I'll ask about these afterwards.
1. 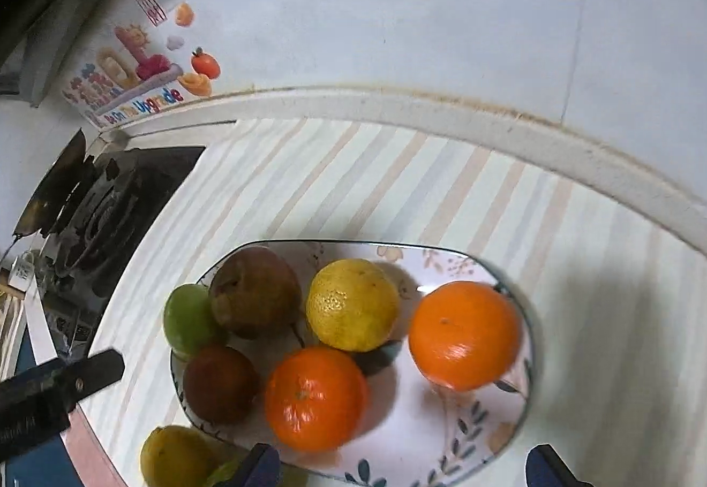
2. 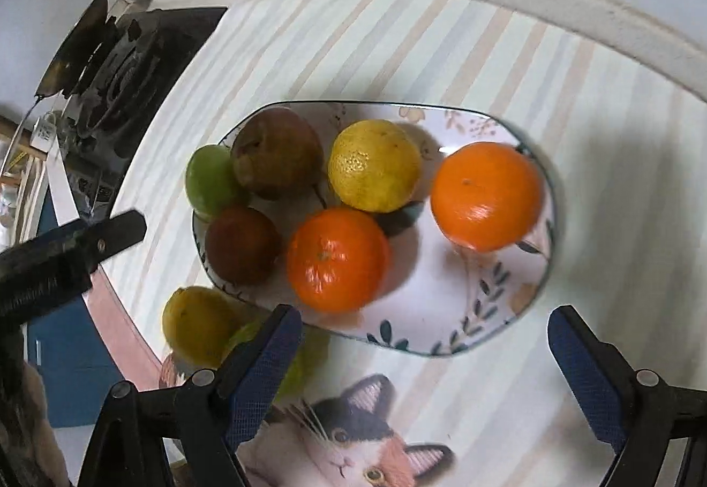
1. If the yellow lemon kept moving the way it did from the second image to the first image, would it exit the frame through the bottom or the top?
The bottom.
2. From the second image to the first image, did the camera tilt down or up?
Up.
